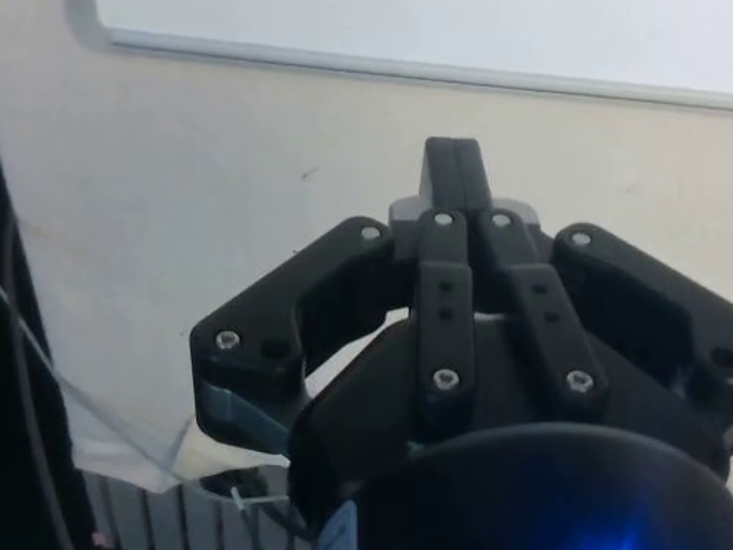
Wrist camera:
1. Of point (x=168, y=421) and point (x=31, y=45), which sits deeper in the scene?
[A] point (x=168, y=421)
[B] point (x=31, y=45)
[A]
2. quick check: point (x=131, y=216) or point (x=357, y=411) closer to cam?
[A] point (x=357, y=411)
[B] point (x=131, y=216)
[A]
3. Would you say point (x=201, y=266) is behind point (x=205, y=72), depth-wise, from the camera's view?
[A] Yes
[B] No
[A]
4. What's the spatial distance between point (x=31, y=45) and point (x=158, y=116)?
[A] 92 mm
[B] 55 mm
[A]
5. camera to point (x=158, y=116) distance pls
[A] 633 mm
[B] 358 mm
[A]
6. So how far is point (x=205, y=72) from point (x=357, y=411)?
[A] 504 mm
[B] 337 mm
[A]
